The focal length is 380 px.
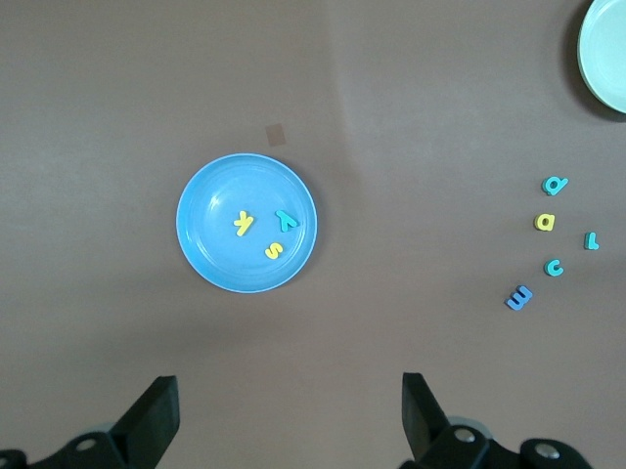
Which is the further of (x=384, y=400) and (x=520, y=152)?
(x=384, y=400)

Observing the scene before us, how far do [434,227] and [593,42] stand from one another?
33.4 cm

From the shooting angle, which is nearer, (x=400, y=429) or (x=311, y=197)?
(x=311, y=197)

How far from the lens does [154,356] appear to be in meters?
0.579

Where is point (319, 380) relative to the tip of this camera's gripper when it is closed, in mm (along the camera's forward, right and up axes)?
(426, 15, -159)

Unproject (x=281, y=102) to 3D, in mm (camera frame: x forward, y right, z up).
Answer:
(537, -49, 194)

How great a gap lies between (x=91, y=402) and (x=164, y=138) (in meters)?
0.424

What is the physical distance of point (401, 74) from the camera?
53.5 cm

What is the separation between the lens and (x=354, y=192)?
555mm

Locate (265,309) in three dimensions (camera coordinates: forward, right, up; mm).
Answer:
(574, -76, -107)

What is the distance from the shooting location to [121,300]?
1.863ft

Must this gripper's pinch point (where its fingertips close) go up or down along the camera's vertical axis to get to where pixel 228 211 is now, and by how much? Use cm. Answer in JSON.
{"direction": "up", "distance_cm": 10.2}

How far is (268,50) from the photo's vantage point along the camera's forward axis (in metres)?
0.527

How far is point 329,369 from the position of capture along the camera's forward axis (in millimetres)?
588

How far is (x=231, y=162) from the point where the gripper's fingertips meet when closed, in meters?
0.415

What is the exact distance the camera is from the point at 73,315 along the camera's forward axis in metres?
0.569

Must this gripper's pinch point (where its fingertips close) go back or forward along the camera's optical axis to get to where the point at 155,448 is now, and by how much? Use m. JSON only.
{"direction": "back", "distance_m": 0.036}

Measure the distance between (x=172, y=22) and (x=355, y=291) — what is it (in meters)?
0.462

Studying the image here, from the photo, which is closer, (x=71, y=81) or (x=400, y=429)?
(x=71, y=81)

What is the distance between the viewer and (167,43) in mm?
524

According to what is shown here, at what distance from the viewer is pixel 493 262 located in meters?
0.572

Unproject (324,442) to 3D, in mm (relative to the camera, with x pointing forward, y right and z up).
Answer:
(603, 13, -326)

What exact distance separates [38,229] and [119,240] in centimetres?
12.0

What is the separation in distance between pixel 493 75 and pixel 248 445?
2.204 feet

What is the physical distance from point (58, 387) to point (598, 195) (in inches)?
34.39
